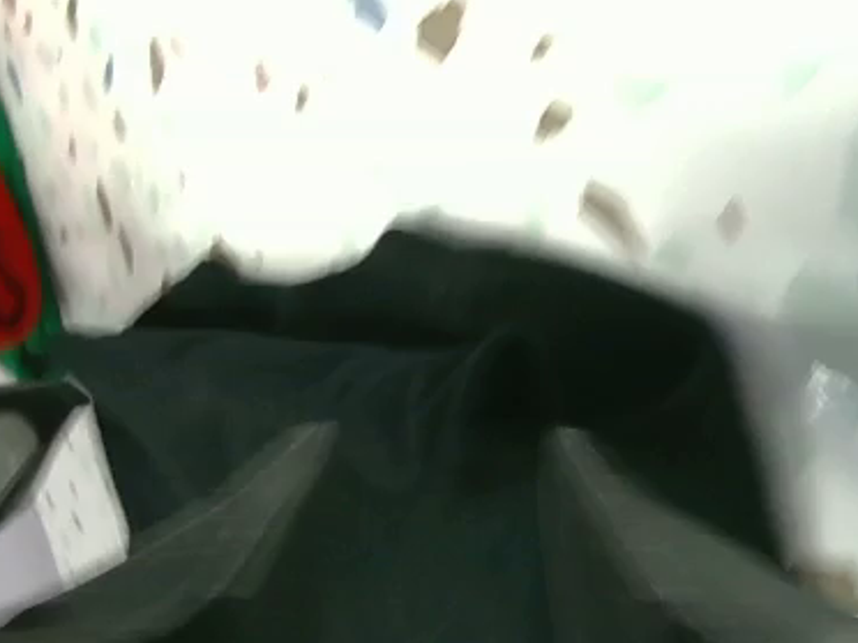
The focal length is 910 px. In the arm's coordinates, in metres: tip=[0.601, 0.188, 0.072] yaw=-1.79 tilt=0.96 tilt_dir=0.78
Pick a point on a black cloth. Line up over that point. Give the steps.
Black cloth: pixel (457, 607)
Spot straight below the gripper: (613, 363)
Gap right in the picture ≈ -0.044 m
Gap up in the picture ≈ -0.088 m
Picture right, in the arm's axes = (cos(yaw), sin(yaw)) = (cos(-1.79), sin(-1.79)) = (-0.217, -0.976)
Picture up, in the arm's axes = (-sin(yaw), cos(yaw)) = (0.976, -0.217)
Move = gap right · picture right + gap up · picture up = -0.044 · (-0.217, -0.976) + (-0.088) · (0.976, -0.217) = (-0.076, 0.062) m
New position = tip + move = (0.601, 0.188) + (-0.076, 0.062) = (0.525, 0.250) m
Length of the move = √((-0.076)² + 0.062²) = 0.098 m
Lined up before the move (within 0.02 m)? 0.098 ≥ 0.02, so no
